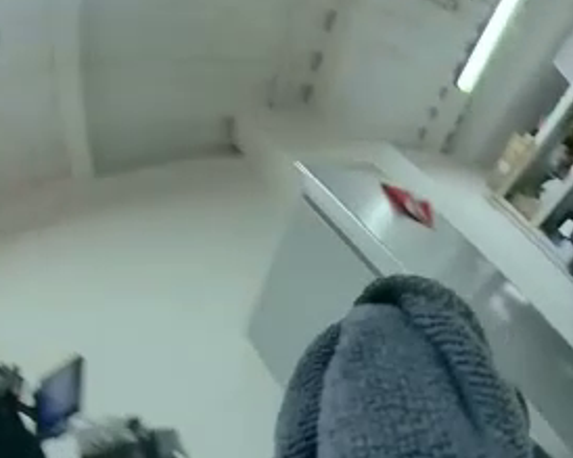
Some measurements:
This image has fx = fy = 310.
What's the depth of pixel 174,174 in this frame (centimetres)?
Its depth is about 181.7 cm.
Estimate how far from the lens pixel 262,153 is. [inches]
72.5 in or so.
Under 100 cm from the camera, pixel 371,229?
Yes
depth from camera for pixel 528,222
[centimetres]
Pixel 528,222 sits about 217.4 cm away.
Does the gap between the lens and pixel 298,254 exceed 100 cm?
No
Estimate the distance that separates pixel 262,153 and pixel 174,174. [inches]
Roughly 19.0 in in a straight line.
